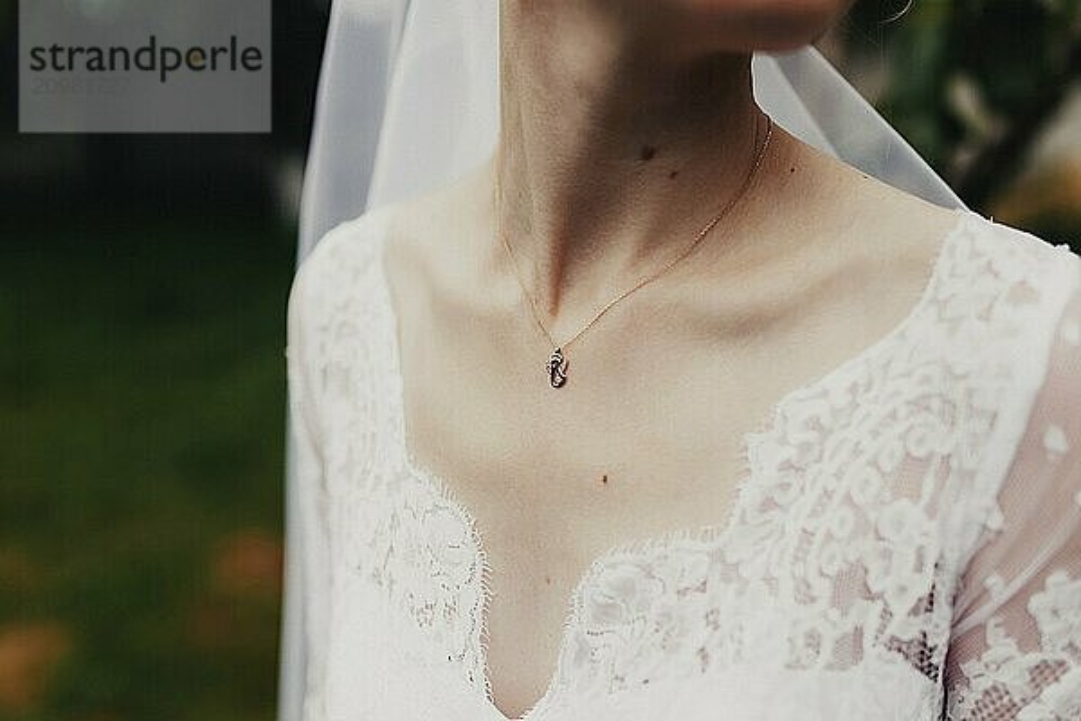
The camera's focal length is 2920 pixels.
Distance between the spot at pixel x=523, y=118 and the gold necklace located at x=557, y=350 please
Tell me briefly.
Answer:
roughly 0.10 m
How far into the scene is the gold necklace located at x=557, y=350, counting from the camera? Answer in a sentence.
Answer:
The depth is 1.22 m.
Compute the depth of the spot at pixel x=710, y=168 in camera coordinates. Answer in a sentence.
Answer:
The depth is 1.18 m.
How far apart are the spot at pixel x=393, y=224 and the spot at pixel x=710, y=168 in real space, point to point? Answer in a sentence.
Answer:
My estimate is 0.22 m.
